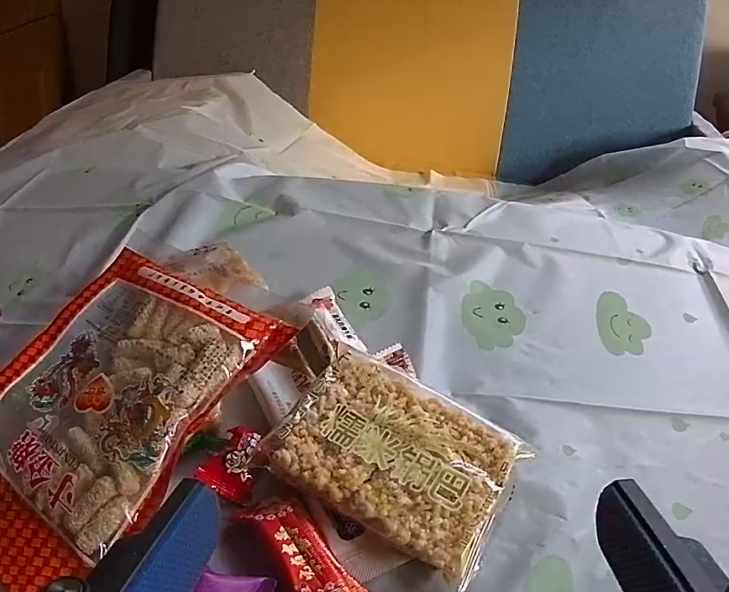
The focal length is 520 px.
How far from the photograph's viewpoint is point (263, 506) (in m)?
0.216

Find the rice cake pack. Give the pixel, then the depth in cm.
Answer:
[398,464], 21.8 cm

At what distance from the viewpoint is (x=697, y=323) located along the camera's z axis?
343 millimetres

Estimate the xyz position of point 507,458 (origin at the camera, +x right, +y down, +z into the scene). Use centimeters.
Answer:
(6.5, 7.4, 22.2)

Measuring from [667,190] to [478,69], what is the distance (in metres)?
0.399

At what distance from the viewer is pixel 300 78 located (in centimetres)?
94.3

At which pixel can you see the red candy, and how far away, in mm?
(318,578), 184 mm

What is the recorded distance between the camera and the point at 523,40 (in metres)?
0.828

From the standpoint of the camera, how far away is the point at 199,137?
59.9 cm

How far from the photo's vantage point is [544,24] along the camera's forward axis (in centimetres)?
80.7

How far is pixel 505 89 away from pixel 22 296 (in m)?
0.836

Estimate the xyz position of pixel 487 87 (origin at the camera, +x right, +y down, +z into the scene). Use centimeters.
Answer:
(21.9, -38.8, 88.0)

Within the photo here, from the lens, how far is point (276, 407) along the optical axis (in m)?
0.260

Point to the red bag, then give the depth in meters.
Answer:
[108,414], 0.228 meters

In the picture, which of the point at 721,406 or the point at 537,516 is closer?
the point at 537,516

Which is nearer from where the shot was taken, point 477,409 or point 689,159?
point 477,409

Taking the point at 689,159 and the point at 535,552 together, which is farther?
the point at 689,159

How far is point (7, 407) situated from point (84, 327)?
6.7cm

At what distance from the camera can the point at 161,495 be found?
208mm

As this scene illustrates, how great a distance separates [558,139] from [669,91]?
250 mm
